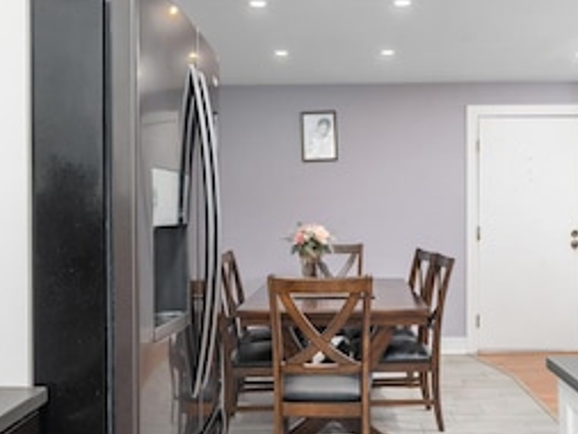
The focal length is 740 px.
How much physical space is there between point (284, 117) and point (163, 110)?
501 centimetres

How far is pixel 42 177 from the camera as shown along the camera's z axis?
5.10ft

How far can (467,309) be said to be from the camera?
645 centimetres

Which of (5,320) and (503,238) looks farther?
(503,238)

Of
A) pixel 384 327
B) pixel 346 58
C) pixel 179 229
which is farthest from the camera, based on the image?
pixel 346 58

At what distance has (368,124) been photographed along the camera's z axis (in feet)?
21.6

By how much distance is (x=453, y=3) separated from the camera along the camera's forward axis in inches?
161

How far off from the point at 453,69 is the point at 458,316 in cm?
215

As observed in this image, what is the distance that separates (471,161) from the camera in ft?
21.3

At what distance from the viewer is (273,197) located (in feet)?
21.7

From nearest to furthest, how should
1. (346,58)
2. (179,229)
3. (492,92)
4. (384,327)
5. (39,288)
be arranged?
(39,288) → (179,229) → (384,327) → (346,58) → (492,92)

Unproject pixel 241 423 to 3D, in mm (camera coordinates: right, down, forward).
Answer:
(-273, 1221, 4315)

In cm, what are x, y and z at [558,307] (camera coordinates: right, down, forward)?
(242, 81, 643)

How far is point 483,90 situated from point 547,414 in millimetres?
3208

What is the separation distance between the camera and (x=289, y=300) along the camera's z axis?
10.2 feet

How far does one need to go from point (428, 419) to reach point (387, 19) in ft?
7.86

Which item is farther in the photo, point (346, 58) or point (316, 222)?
point (316, 222)

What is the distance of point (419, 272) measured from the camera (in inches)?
210

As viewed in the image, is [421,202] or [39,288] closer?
[39,288]

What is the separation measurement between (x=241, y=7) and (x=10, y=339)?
9.98 ft

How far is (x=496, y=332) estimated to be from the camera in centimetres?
646

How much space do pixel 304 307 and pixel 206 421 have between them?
1.63 meters

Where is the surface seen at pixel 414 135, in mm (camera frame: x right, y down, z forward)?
(1134, -717, 6544)
